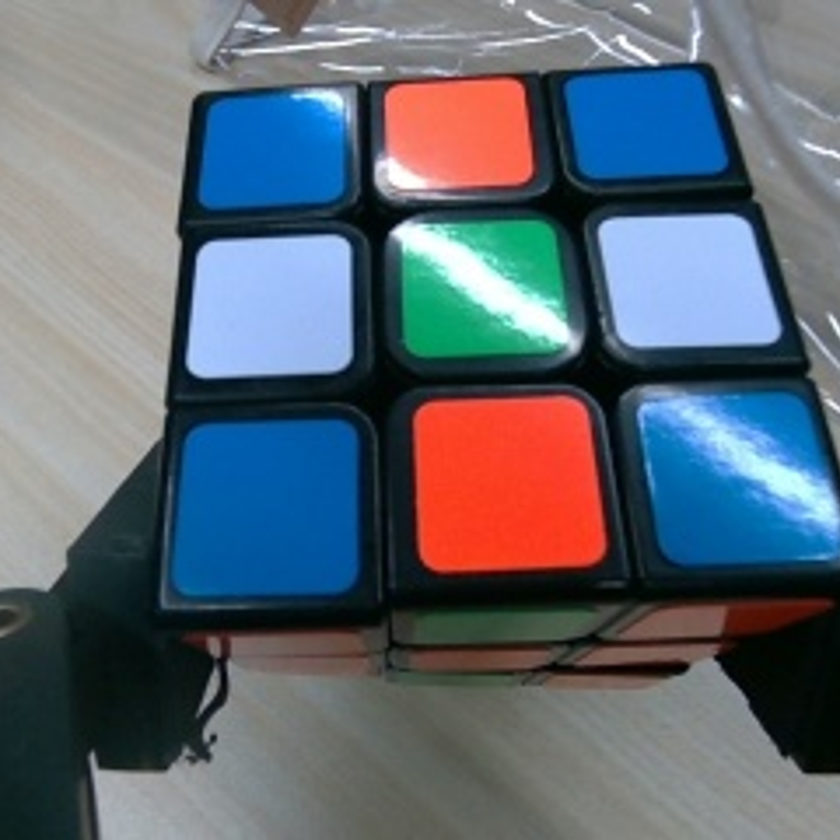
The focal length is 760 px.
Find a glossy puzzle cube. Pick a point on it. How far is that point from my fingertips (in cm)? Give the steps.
Where the fingertips would meet: at (450, 464), depth ~ 11.2 cm
Glossy puzzle cube: at (498, 330), depth ~ 7.3 cm
Ahead = object depth - fingertip depth = 7.3 - 11.2 = -3.9 cm
Right of the fingertips ~ 0.2 cm
Down from the fingertips ~ -1.5 cm
Straight-line distance = sqrt(ahead**2 + right**2 + down**2) = sqrt((-3.9)**2 + 0.2**2 + (-1.5)**2) = 4.2 cm
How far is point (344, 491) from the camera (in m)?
0.066
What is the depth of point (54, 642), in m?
0.063
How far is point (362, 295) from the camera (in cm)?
7.5
